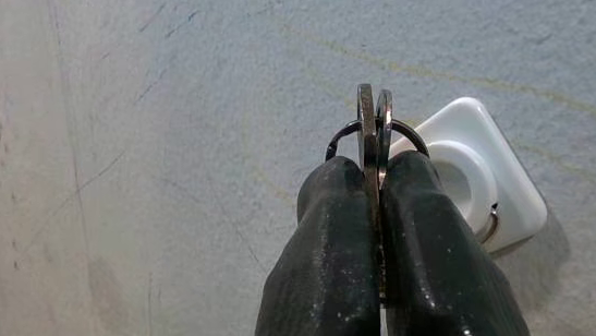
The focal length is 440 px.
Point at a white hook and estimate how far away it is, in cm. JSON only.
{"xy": [474, 179], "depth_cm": 11.3}
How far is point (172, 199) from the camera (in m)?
0.221
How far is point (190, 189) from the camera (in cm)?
21.0
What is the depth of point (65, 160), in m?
0.304
